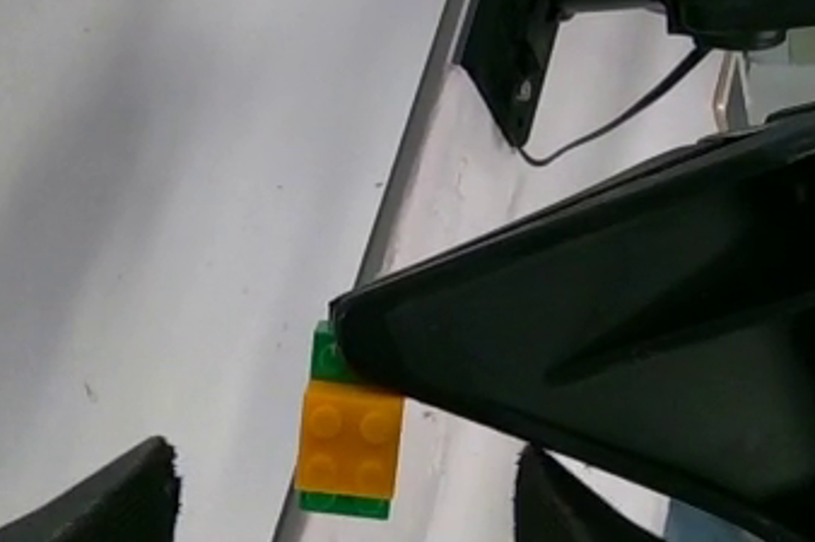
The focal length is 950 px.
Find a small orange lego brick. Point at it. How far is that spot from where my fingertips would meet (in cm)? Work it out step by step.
Where the fingertips would meet: pixel (339, 458), depth ≈ 14.9 cm
Small orange lego brick: pixel (350, 422), depth ≈ 14.7 cm
Forward = object depth − fingertip depth = 14.7 − 14.9 = -0.2 cm
Right of the fingertips ≈ 0.2 cm
Down from the fingertips ≈ -0.6 cm
Distance = √(forward² + right² + down²) = √((-0.2)² + 0.2² + (-0.6)²) = 0.7 cm
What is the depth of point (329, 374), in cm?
15.4
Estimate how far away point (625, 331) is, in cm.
14.5
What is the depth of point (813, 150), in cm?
13.1
